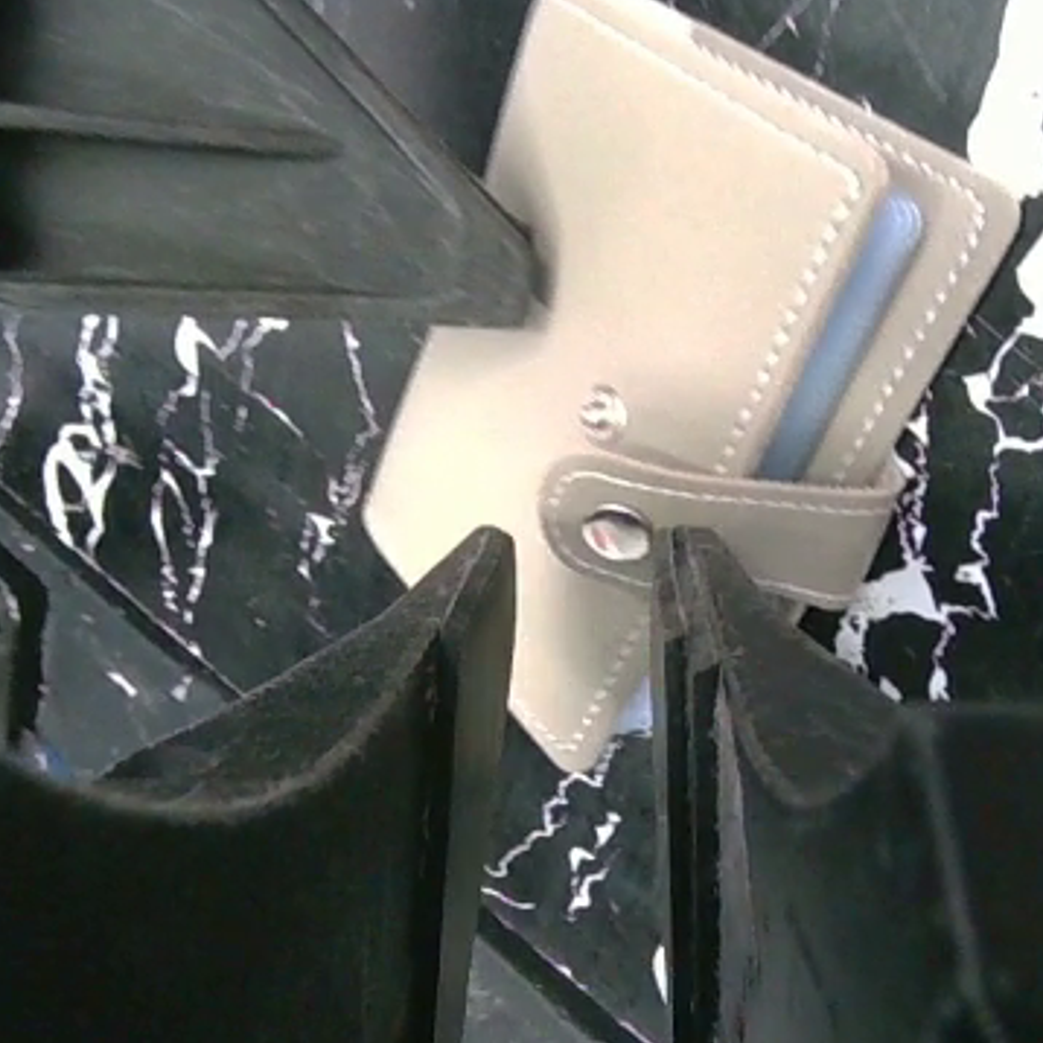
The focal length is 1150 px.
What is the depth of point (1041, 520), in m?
0.156
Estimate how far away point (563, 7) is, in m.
0.170
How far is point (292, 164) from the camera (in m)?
0.155
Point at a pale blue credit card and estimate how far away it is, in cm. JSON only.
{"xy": [840, 339], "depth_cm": 15.0}
